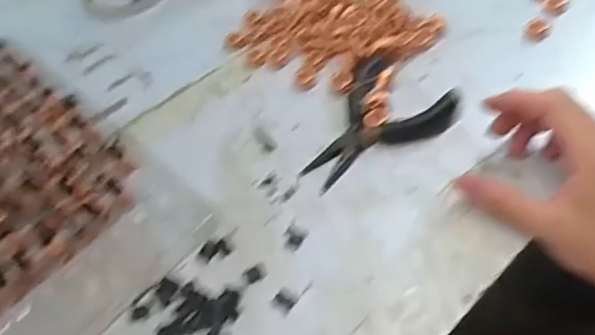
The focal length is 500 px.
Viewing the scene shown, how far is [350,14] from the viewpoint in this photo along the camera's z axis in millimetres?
444

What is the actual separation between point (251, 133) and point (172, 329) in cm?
15.9

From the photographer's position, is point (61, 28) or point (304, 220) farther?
point (61, 28)

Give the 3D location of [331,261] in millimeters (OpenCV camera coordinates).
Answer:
(22, 60, 321)

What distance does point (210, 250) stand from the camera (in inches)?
13.27

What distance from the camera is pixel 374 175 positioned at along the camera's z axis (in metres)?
0.353

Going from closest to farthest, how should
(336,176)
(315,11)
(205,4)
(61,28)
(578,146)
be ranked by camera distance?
(578,146), (336,176), (315,11), (205,4), (61,28)

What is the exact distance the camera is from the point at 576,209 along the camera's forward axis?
28.0 centimetres

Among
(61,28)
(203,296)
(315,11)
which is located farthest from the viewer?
(61,28)

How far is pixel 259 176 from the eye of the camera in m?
0.371

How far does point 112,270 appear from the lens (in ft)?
1.116

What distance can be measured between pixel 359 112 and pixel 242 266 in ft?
0.478

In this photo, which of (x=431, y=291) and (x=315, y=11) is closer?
(x=431, y=291)

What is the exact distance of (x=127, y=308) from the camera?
1.053 ft

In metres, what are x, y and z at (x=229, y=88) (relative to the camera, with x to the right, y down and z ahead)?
(-0.058, -0.068, 0.432)

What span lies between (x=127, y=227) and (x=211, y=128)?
100mm

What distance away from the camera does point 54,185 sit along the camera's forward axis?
1.219 ft

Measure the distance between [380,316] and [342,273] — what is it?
0.118ft

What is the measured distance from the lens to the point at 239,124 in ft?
1.332

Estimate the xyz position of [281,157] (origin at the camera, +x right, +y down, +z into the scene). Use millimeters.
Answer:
(-12, -8, 381)

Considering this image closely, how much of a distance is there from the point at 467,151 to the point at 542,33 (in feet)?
0.502

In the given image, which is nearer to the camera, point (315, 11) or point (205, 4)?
point (315, 11)

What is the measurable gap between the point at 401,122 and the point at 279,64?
0.425 feet
